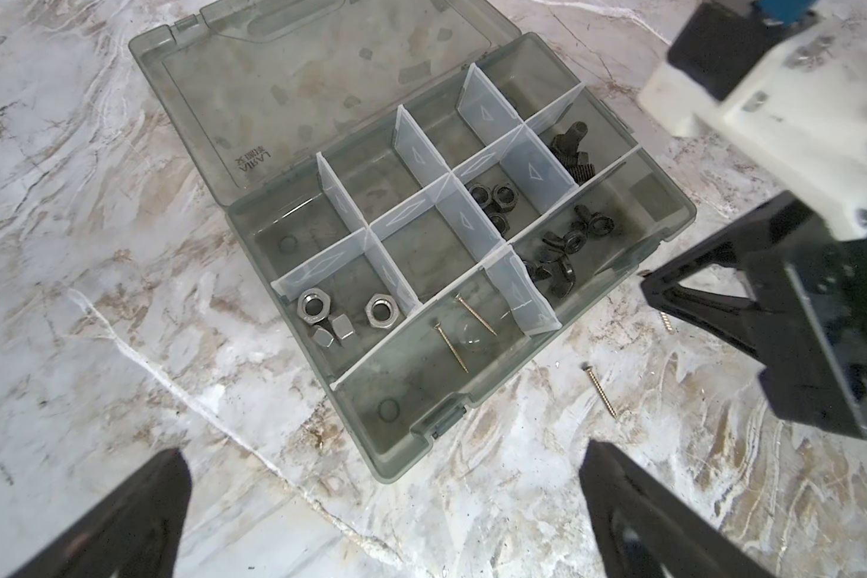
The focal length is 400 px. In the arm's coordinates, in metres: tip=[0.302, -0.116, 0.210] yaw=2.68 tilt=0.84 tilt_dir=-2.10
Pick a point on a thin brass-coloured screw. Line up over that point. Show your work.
Thin brass-coloured screw: pixel (587, 367)
Going straight down, the gripper lands at: (364, 435)
Offset right in the picture: about 0.172 m
Offset up in the picture: about 0.042 m
Picture right, in the arm's axes = (cos(yaw), sin(yaw)) = (cos(2.68), sin(2.68)) = (-0.895, 0.445)
Picture up, in the arm's axes = (-sin(yaw), cos(yaw)) = (-0.445, -0.895)
Move = offset right * picture right + offset up * picture up = 0.172 * (-0.895, 0.445) + 0.042 * (-0.445, -0.895) = (-0.173, 0.039) m
New position = tip + move = (0.302, -0.116) + (-0.173, 0.039) = (0.129, -0.077) m
Length of the move = sqrt((-0.173)^2 + 0.039^2) = 0.177 m
Lined up already (within 0.02 m)? 0.177 >= 0.02, so no
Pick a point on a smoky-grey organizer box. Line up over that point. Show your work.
Smoky-grey organizer box: pixel (354, 90)
Going straight down, the gripper lands at: (364, 435)
Offset right in the picture: about -0.014 m
Offset up in the picture: about 0.275 m
Picture right, in the arm's axes = (cos(yaw), sin(yaw)) = (cos(2.68), sin(2.68)) = (-0.895, 0.445)
Picture up, in the arm's axes = (-sin(yaw), cos(yaw)) = (-0.445, -0.895)
Move = offset right * picture right + offset up * picture up = -0.014 * (-0.895, 0.445) + 0.275 * (-0.445, -0.895) = (-0.110, -0.252) m
New position = tip + move = (0.302, -0.116) + (-0.110, -0.252) = (0.192, -0.368) m
Length of the move = sqrt((-0.110)^2 + (-0.252)^2) = 0.275 m
Lined up already (within 0.02 m)? 0.275 >= 0.02, so no
